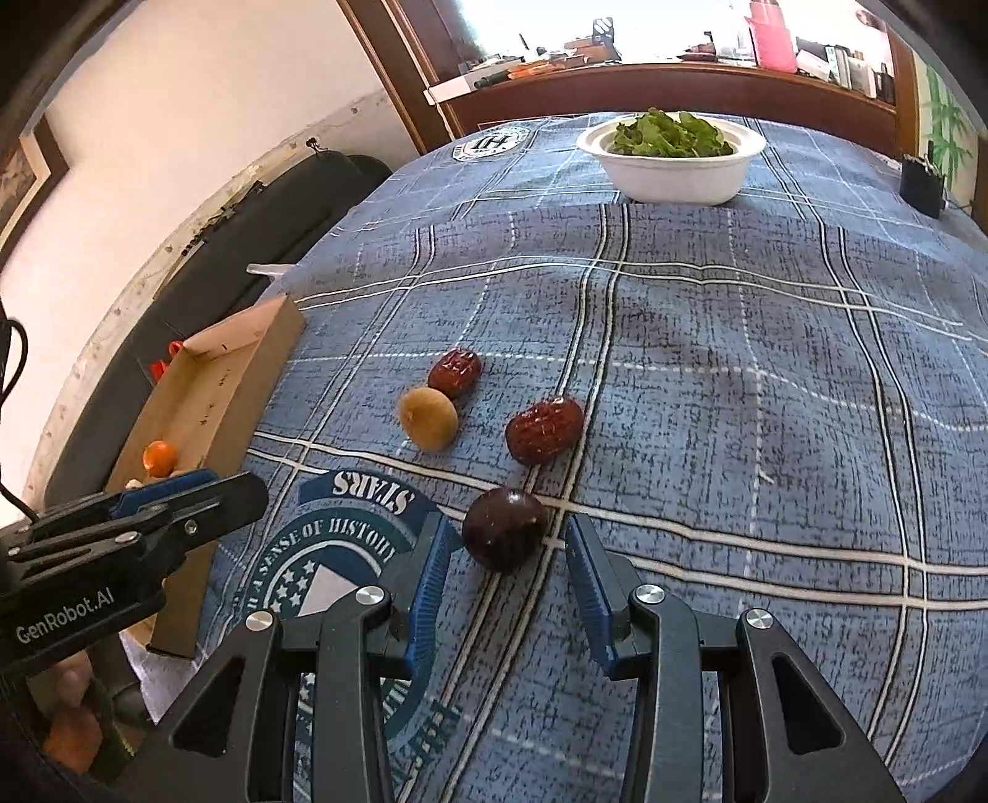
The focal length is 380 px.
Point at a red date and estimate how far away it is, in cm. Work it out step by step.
Location: (540, 433)
Endpoints: (510, 451), (580, 408)
Size in the image = √((580 - 510)² + (451 - 408)²) = 82 px
Real size ≈ 3.1 cm
Distance from the camera = focal length × real size / size in the image = 380 × 3.1 / 82 = 14.4 cm
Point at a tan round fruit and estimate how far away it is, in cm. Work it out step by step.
Location: (427, 416)
Endpoints: (410, 390), (447, 445)
Size in the image = √((447 - 410)² + (445 - 390)²) = 66 px
Real size ≈ 2.9 cm
Distance from the camera = focal length × real size / size in the image = 380 × 2.9 / 66 = 16.7 cm
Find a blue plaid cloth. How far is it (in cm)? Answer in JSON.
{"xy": [773, 364], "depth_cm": 13.5}
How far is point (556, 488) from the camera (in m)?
0.142
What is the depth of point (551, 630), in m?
0.112
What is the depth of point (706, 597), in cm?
10.0
